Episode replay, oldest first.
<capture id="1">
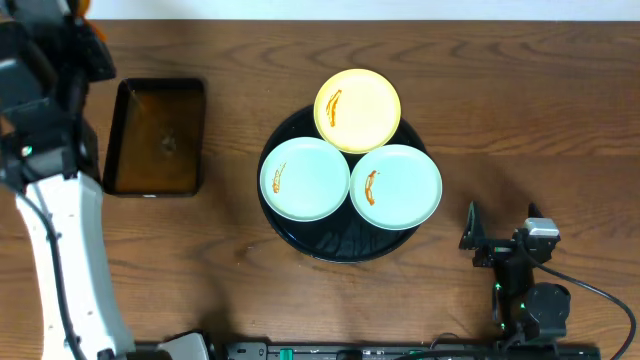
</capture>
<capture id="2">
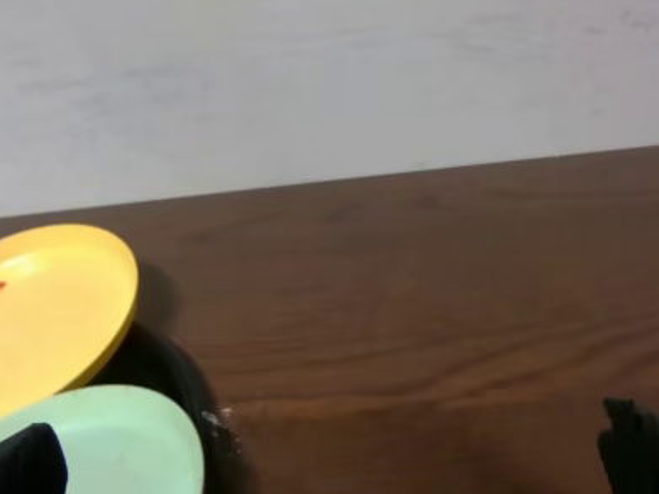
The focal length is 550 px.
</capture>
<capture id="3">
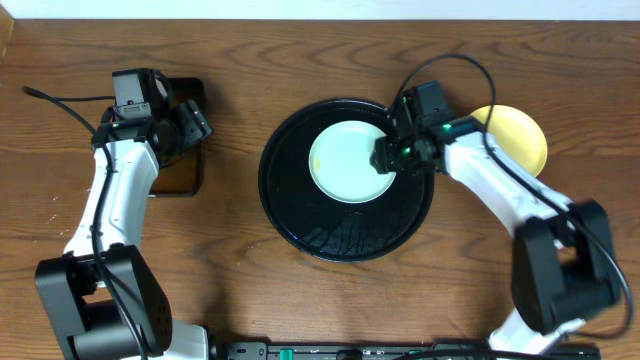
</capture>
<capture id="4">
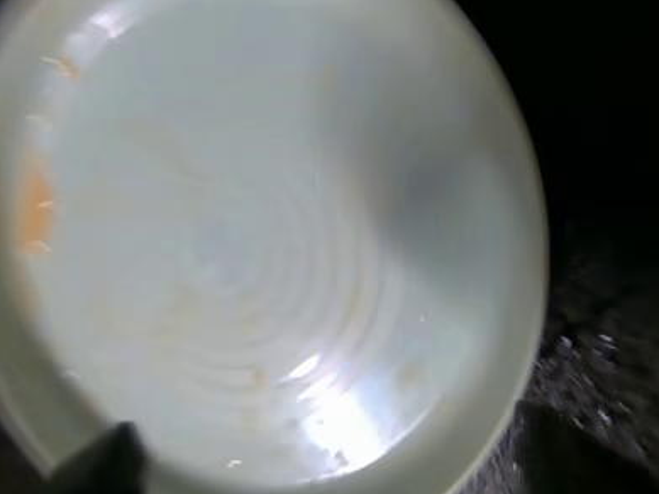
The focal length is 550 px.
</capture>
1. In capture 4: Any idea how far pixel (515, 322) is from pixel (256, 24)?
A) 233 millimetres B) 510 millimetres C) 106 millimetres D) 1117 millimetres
C
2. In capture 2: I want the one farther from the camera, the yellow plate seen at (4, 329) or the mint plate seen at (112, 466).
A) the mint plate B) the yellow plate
B
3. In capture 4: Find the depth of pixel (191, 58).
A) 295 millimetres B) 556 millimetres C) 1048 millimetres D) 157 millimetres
D
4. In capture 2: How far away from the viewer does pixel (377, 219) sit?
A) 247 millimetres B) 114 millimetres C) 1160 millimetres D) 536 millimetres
D
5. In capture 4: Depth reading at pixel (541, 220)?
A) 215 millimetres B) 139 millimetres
B
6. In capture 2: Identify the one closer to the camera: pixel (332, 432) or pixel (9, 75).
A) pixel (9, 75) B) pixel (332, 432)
B
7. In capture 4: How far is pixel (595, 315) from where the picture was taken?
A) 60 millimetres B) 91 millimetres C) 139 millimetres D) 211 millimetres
C
